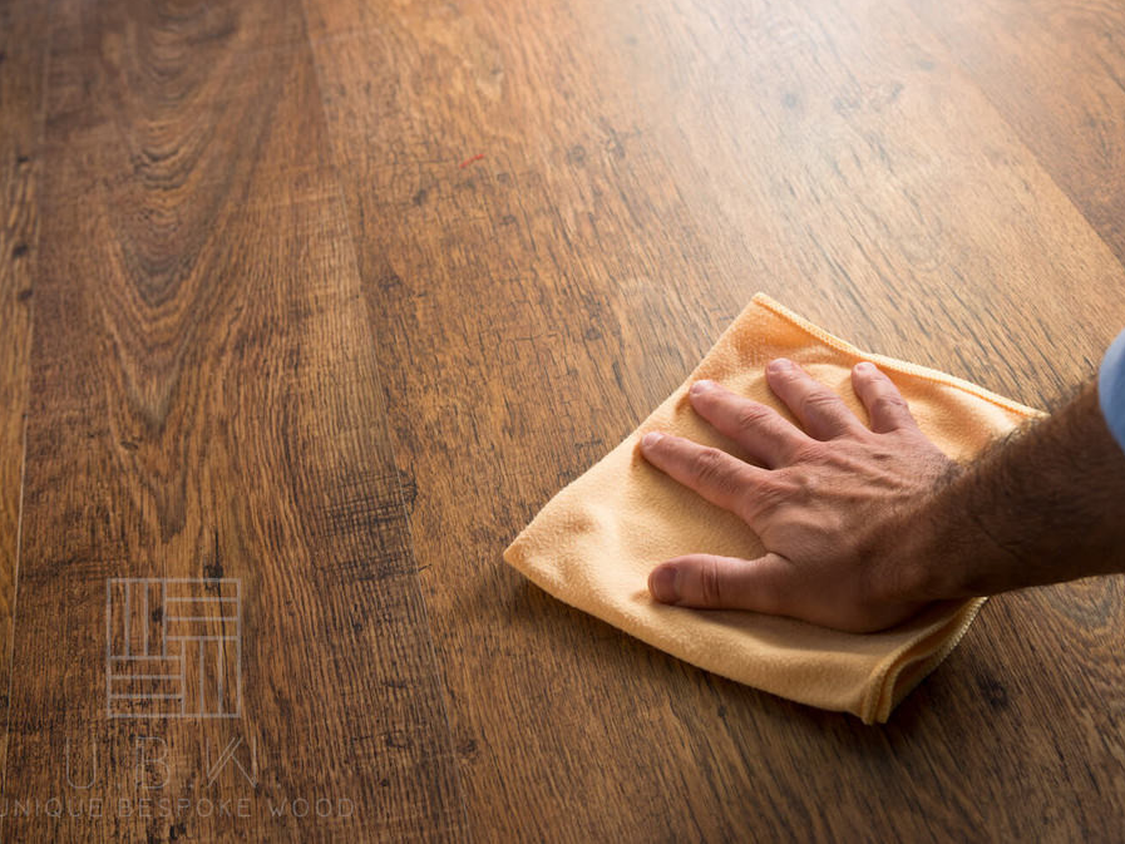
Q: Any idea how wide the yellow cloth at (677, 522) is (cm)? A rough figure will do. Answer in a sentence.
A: The width across the yellow cloth at (677, 522) works out to 22cm.
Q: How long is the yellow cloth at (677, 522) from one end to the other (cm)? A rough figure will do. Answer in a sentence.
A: A ruler laid along the yellow cloth at (677, 522) would read about 32cm.
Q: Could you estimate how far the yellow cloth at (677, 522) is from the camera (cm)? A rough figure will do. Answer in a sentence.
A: Seen from the camera, the yellow cloth at (677, 522) lies at a depth of 95cm.
